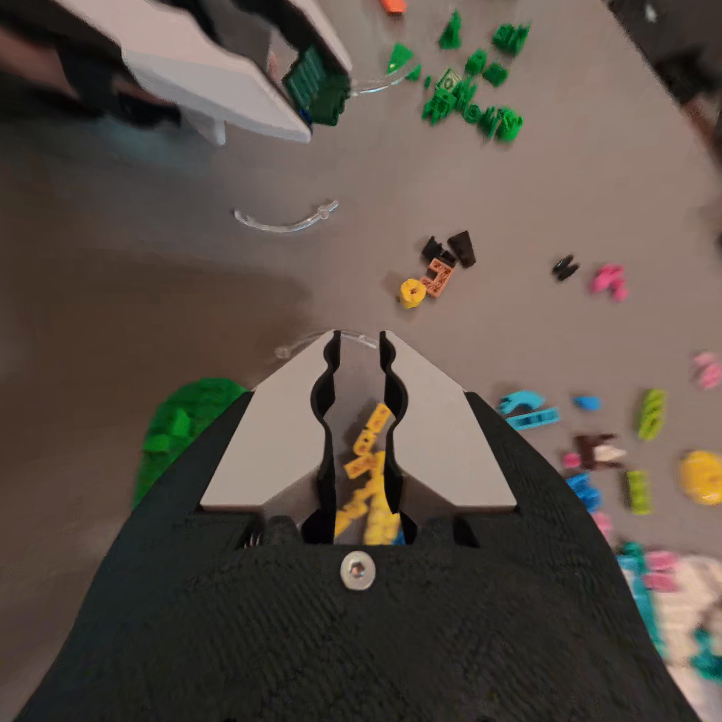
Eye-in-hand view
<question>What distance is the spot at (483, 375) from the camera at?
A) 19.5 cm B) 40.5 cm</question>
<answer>A)</answer>
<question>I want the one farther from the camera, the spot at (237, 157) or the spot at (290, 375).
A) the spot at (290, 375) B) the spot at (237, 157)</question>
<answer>B)</answer>
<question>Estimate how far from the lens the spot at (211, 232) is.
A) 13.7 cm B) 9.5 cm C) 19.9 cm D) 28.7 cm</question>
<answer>C)</answer>
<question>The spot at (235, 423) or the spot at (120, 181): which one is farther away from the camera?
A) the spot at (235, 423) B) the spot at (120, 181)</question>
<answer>B)</answer>
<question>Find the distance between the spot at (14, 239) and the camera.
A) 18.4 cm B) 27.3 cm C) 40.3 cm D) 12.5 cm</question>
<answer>A)</answer>
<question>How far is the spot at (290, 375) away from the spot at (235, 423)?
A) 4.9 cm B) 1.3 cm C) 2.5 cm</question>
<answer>C)</answer>
